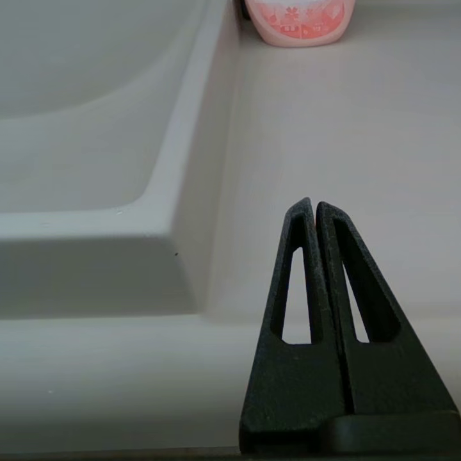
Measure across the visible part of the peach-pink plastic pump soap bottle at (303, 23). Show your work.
Actual size ≈ 9.0 cm
Edge pixels: (253, 23), (348, 23)
Size in pixels = 348 - 253 = 95 px
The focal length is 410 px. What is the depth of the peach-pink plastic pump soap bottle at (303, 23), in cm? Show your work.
Depth = focal length * actual size / size in pixels = 410 * 9.0 / 95 = 38.8 cm
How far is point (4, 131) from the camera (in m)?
0.421
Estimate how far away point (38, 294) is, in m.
0.185
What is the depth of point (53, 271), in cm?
17.5
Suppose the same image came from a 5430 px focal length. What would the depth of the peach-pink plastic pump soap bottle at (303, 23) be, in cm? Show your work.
Depth = focal length * actual size / size in pixels = 5430 * 9.0 / 95 = 514.4 cm
